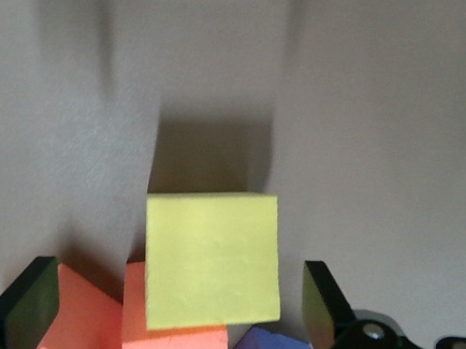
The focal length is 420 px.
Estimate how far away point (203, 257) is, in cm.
19.8
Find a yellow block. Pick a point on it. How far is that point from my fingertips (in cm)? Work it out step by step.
Where the fingertips would meet: pixel (181, 282), depth: about 16.4 cm
Yellow block: pixel (212, 243), depth: about 19.9 cm
Ahead = object depth - fingertip depth = 19.9 - 16.4 = 3.5 cm
Right of the fingertips: about 1.3 cm
Down from the fingertips: about -0.6 cm
Total distance = sqrt(ahead^2 + right^2 + down^2) = sqrt(3.5^2 + 1.3^2 + (-0.6)^2) = 3.8 cm
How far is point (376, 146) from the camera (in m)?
0.261
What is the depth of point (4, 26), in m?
0.206
